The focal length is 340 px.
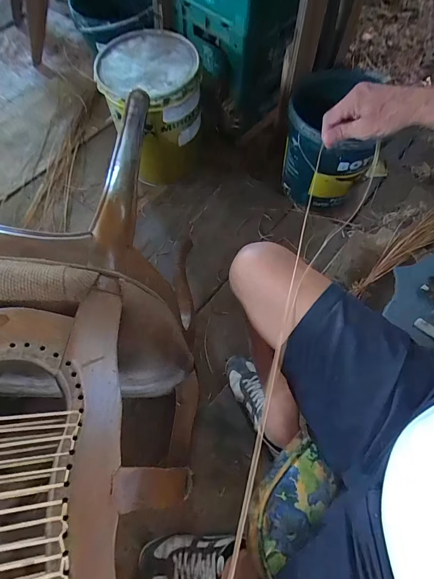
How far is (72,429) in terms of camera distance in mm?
374

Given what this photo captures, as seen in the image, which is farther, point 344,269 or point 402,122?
point 344,269

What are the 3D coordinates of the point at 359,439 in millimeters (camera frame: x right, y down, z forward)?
(186, 196, 449)

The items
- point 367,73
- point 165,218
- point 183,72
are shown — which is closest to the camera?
point 183,72

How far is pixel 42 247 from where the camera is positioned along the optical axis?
1.595 ft

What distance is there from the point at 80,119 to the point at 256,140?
2.266 ft

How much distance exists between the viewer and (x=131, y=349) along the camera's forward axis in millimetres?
521

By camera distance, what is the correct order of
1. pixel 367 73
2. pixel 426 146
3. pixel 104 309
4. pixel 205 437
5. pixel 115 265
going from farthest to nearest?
pixel 367 73 > pixel 426 146 > pixel 205 437 > pixel 115 265 > pixel 104 309

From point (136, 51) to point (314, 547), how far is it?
113.4cm

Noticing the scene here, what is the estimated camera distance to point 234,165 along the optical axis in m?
1.411

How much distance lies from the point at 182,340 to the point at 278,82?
3.831 ft

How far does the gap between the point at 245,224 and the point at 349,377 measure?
0.750 m

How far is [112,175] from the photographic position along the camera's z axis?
0.559 metres

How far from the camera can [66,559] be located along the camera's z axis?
1.044ft

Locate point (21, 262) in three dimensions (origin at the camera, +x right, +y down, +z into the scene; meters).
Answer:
(-0.257, -0.035, 0.452)

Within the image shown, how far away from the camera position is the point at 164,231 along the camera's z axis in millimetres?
1085

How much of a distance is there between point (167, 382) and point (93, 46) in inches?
47.84

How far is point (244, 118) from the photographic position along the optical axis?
3.851 feet

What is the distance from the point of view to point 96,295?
18.33 inches

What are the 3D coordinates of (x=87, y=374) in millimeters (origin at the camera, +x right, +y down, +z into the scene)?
(-154, 102, 410)

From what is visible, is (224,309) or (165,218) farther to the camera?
(165,218)

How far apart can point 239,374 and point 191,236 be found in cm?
48.5

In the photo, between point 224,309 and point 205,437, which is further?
point 224,309
